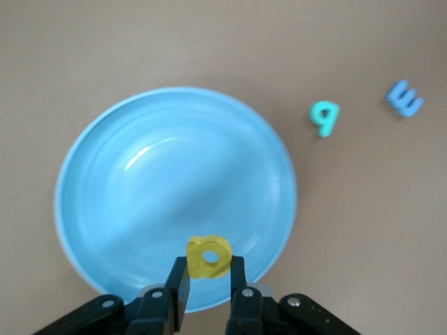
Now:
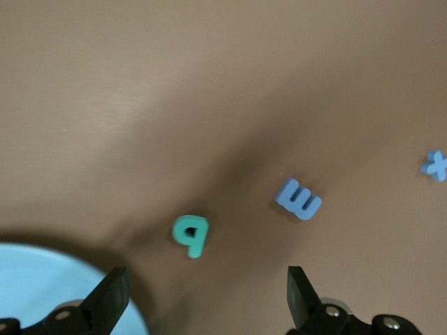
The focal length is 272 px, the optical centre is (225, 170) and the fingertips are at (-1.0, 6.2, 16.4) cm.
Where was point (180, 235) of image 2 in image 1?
[315, 116]
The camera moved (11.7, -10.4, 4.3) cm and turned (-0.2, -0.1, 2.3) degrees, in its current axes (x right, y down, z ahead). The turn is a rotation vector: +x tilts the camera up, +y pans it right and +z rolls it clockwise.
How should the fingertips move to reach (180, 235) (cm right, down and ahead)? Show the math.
In image 1: (315, 116)
Lens distortion: small
Without the rotation = (315, 116) rotated by (0.2, 0.1, -2.3) degrees = (313, 111)
Shift in x = 313 − 180 = 133 px
Pixels from centre = 313 − 225 = 88 px
Depth = (focal length × move right − pixels from centre × move ahead) / shift = (272 × 11.7 − 88 × 4.3) / 133 = (3182.4 − 378.4) / 133 = 2804 / 133 = 21.1 cm
Right of the camera = (x − centre x) × depth / focal length = (180 − 225) × 21.1 / 272 = -3.5 cm
Down from the camera = (y − centre y) × depth / focal length = (235 − 170) × 21.1 / 272 = 5.0 cm
Offset = (right, down, depth) − fingertips = (-3.5, 5.0, 21.1) − (-1.0, 6.2, 16.4) = (-2.5, -1.2, 4.7) cm
Between the fingers? no
